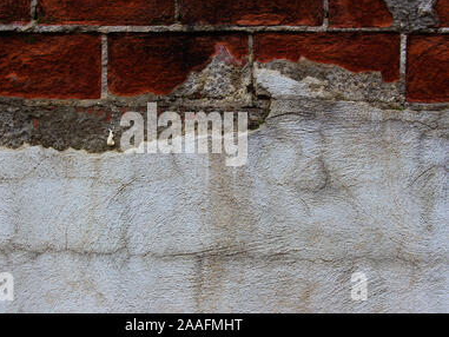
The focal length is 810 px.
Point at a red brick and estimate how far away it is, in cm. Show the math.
Pixel: (335, 50)
Opposite edges: (255, 43), (398, 55)
Size in pixels = √((398 − 255)² + (55 − 43)²) = 144 px
Physical size ≈ 22.0 cm
Distance from the camera = focal length × physical size / size in pixels = 810 × 22.0 / 144 = 123.8 cm
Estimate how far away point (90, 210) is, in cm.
123.9
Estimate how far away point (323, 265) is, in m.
1.24
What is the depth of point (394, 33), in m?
1.23
